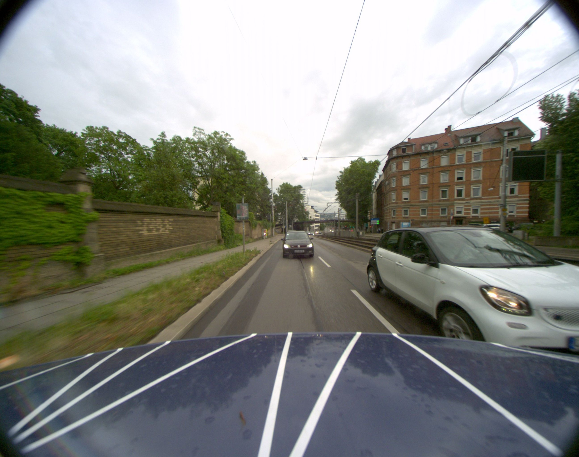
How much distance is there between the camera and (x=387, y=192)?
5254 centimetres

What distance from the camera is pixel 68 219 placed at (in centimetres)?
517

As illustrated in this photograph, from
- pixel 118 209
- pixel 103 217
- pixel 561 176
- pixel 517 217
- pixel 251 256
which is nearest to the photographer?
pixel 103 217

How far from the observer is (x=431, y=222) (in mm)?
41897

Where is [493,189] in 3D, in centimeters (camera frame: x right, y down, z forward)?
(3169, -650, 3183)

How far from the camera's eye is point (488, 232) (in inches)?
1342

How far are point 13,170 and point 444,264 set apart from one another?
2067 cm

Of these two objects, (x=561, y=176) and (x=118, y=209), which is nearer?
(x=118, y=209)

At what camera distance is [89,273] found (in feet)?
17.7

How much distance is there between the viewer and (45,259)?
475 centimetres

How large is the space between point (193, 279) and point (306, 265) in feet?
15.7

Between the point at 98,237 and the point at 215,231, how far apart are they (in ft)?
25.9

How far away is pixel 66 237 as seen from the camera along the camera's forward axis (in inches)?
200

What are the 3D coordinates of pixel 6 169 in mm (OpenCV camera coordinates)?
(-15773, -3390, 11269)

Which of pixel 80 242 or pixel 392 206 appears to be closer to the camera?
pixel 80 242

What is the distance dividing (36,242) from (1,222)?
680 millimetres

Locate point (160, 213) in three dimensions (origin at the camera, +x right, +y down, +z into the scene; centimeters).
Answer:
(-551, -73, 862)

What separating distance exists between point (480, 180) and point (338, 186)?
32961 mm

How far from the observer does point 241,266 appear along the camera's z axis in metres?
8.05

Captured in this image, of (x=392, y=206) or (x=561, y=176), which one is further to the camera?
(x=392, y=206)

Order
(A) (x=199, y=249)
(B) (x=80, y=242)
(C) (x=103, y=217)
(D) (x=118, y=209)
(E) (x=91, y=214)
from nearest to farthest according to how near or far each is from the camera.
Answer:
(B) (x=80, y=242) → (E) (x=91, y=214) → (C) (x=103, y=217) → (D) (x=118, y=209) → (A) (x=199, y=249)

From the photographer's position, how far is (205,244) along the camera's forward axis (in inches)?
485

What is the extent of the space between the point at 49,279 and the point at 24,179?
1315 cm
